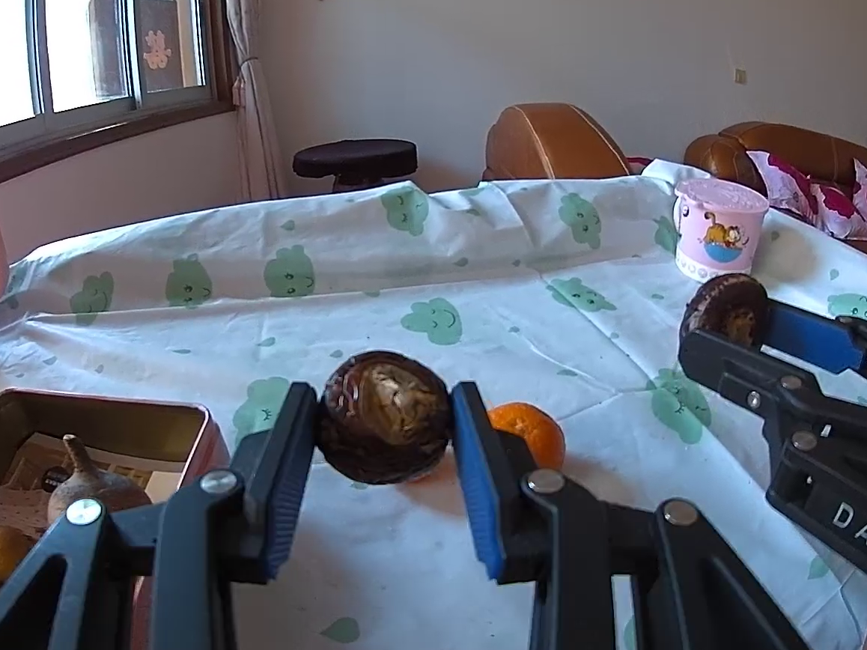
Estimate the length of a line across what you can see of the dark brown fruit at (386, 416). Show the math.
Actual size ≈ 3.5 cm
Opposite edges: (371, 483), (401, 355)
Size in pixels = √((401 − 371)² + (483 − 355)²) = 131 px
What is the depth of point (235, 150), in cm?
220.1
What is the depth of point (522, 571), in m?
0.063
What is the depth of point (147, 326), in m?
0.334
